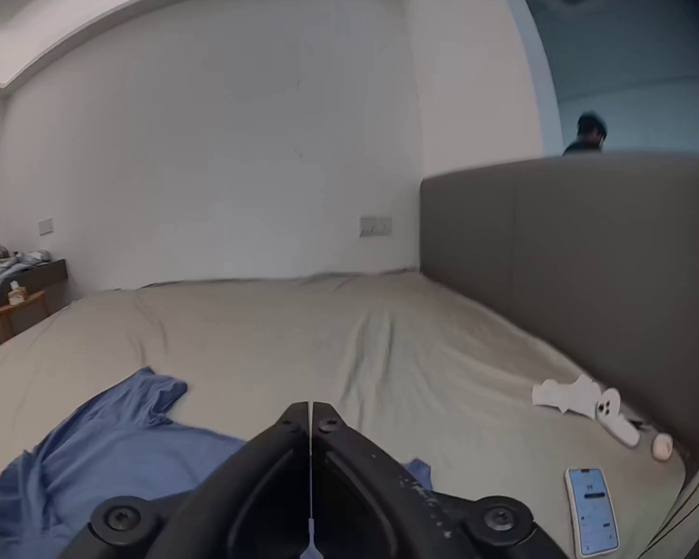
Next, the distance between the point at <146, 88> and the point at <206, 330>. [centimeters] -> 147.8 cm
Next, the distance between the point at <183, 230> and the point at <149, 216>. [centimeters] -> 23.9 cm
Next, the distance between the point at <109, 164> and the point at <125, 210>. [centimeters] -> 32.4 cm
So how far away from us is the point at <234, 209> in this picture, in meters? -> 1.292 m
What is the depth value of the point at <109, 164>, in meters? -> 1.060 m
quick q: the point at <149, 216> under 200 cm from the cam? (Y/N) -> Y
